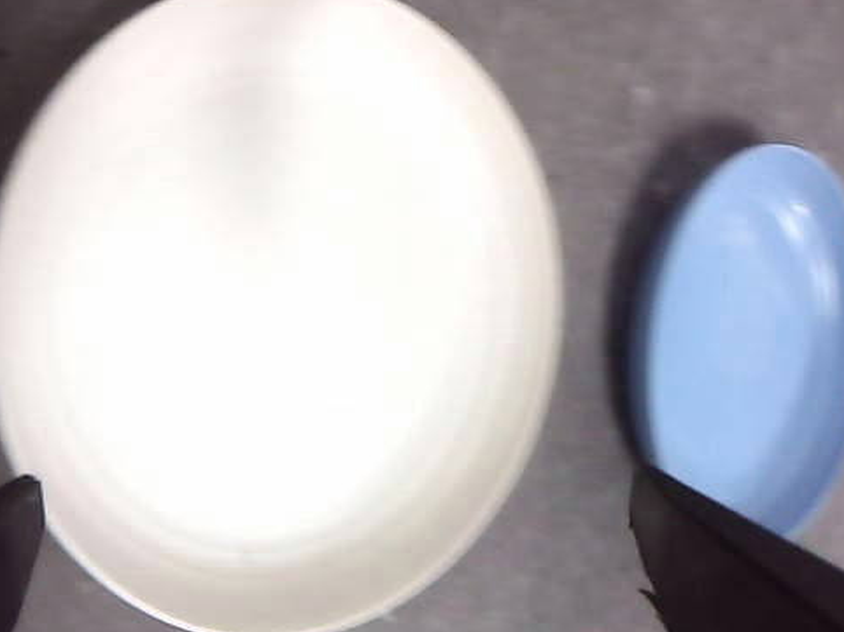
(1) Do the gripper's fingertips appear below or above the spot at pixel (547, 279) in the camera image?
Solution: In the camera image, the gripper's fingertips are below the spot at pixel (547, 279).
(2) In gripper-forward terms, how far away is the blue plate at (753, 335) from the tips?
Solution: Approximately 10.7 inches.
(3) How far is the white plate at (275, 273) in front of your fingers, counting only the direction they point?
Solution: 5.7 inches along the approach axis.
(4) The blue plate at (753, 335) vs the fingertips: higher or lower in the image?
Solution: In the image, the blue plate at (753, 335) appears higher than the fingertips.
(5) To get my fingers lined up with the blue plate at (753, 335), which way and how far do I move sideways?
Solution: From here, 8.3 inches to the right.
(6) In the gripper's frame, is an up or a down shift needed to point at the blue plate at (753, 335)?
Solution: Go down.
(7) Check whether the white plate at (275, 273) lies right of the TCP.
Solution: No
